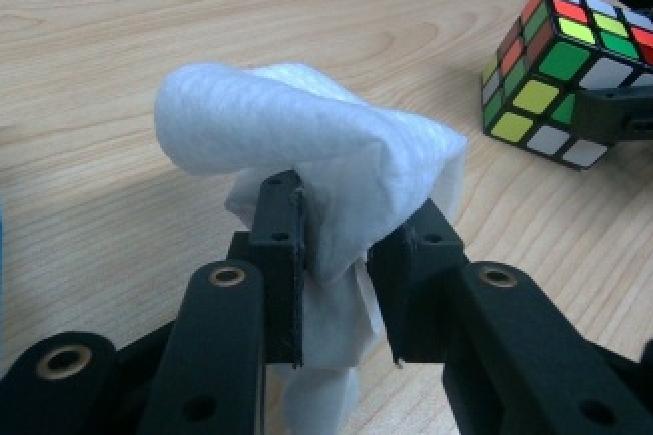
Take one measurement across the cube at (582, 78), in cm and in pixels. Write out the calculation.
Real span ≈ 7.3 cm
Edges: (550, 160), (610, 7)
Span in pixels = √((610 − 550)² + (160 − 7)²) = 164 px
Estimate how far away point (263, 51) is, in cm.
20.7
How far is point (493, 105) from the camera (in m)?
0.21
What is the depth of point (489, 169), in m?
0.20
